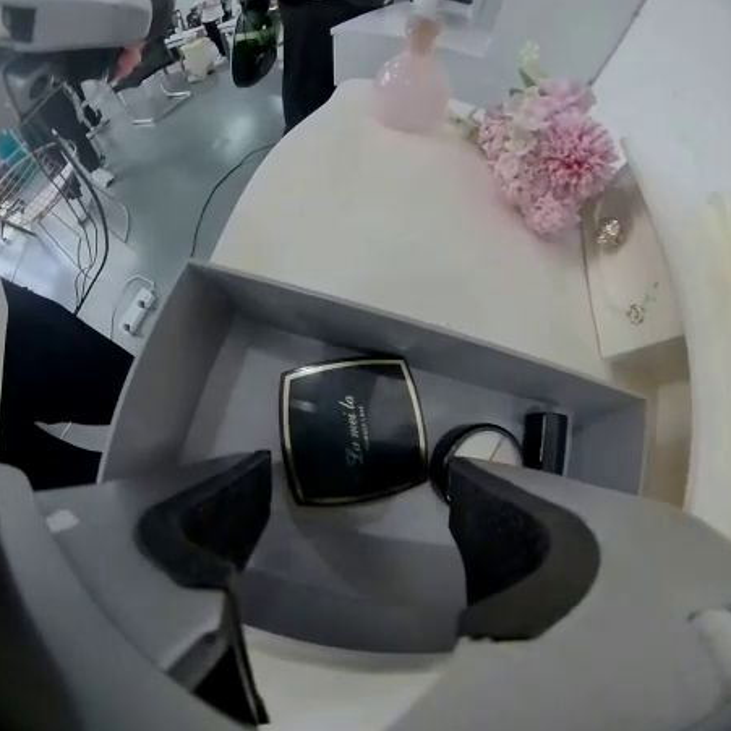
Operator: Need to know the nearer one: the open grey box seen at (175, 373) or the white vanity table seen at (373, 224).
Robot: the open grey box
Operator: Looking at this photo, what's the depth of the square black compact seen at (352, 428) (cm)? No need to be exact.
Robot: 10 centimetres
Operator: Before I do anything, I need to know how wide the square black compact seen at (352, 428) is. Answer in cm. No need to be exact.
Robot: 6 centimetres
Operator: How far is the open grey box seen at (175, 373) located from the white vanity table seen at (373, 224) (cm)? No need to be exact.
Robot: 15 centimetres
